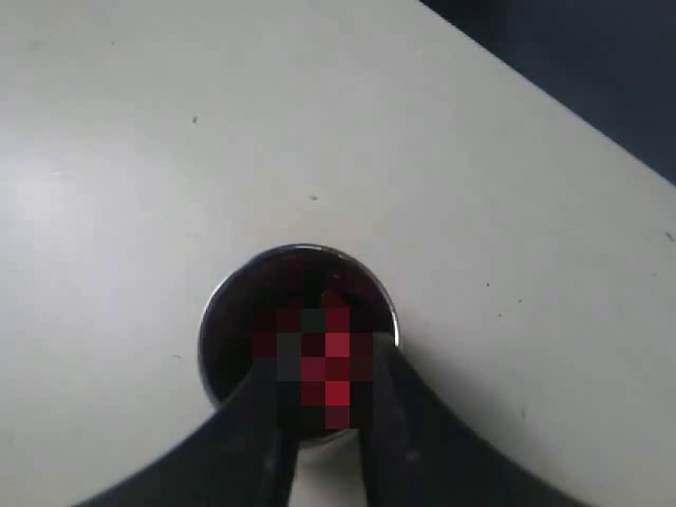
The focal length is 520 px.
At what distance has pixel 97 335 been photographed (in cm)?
25.0

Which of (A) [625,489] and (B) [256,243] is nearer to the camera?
(A) [625,489]

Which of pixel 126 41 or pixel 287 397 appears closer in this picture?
pixel 287 397

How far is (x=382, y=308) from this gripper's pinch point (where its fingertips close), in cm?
6.4

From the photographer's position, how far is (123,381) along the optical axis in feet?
0.789

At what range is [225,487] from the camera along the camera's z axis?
2.41 inches

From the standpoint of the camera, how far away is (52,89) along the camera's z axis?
309 mm

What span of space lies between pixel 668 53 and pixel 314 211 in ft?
1.564

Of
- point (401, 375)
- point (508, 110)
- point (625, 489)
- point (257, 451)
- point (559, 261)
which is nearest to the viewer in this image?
point (257, 451)

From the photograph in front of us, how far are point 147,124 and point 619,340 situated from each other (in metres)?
0.266

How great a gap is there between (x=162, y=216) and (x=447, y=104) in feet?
0.545

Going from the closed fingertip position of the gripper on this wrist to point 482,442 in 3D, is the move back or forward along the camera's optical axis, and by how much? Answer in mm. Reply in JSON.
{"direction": "back", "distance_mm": 44}

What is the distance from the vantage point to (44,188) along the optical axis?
28.3 cm

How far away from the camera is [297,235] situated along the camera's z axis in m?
0.265

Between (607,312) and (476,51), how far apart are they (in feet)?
0.524

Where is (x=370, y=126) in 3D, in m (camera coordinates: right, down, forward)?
(0.019, -0.059, 0.288)

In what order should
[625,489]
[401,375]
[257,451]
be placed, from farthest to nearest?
[625,489] → [401,375] → [257,451]

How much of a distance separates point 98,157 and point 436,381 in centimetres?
21.3

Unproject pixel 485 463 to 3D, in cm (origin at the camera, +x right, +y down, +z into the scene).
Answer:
(2.0, 3.1, 6.9)

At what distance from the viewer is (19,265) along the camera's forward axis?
0.266m

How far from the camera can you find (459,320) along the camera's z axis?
24.4 centimetres

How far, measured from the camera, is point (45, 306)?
25.6cm

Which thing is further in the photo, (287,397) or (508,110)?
(508,110)

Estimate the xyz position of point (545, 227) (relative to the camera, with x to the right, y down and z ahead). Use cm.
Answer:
(10.4, -0.2, 26.0)

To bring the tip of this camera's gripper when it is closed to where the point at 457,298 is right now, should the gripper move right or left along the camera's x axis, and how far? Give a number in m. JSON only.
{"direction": "right", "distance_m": 0.058}

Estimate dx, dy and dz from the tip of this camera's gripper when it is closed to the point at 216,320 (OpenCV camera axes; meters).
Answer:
(-0.041, -0.001, 0.058)

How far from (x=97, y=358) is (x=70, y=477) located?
5.1 centimetres
